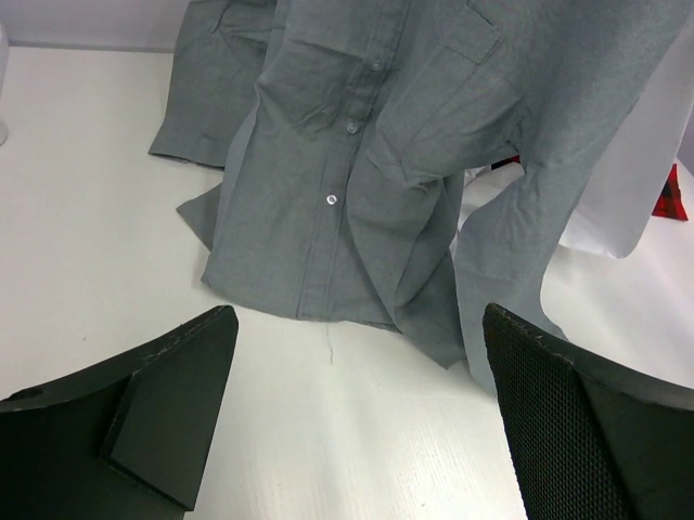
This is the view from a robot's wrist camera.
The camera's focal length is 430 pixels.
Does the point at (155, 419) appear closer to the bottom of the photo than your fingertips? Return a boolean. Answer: true
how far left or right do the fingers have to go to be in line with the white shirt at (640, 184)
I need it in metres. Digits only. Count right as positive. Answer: 0.310
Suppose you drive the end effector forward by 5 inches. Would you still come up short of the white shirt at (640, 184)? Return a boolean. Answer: true
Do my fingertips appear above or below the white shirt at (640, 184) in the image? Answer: below
